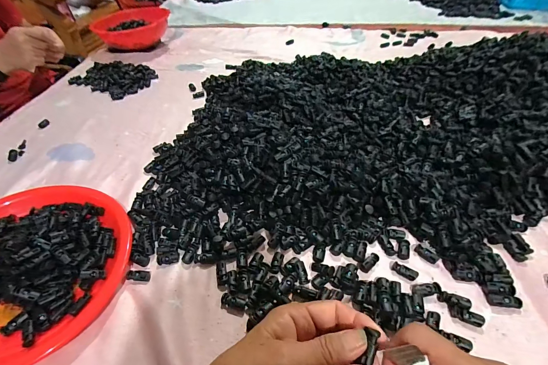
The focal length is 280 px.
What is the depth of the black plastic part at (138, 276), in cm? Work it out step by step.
Edge pixels: (125, 275), (150, 276)
Actual size ≈ 3.1 cm
Size in pixels = √((150 - 125)² + (276 - 275)²) = 25 px
Distance = focal length · actual size / size in pixels = 280 · 3.1 / 25 = 34.7 cm
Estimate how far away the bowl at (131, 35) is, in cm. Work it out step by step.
Edge pixels: (89, 28), (168, 19)
Actual size ≈ 25.7 cm
Size in pixels = √((168 - 89)² + (28 - 19)²) = 80 px
Distance = focal length · actual size / size in pixels = 280 · 25.7 / 80 = 90.0 cm
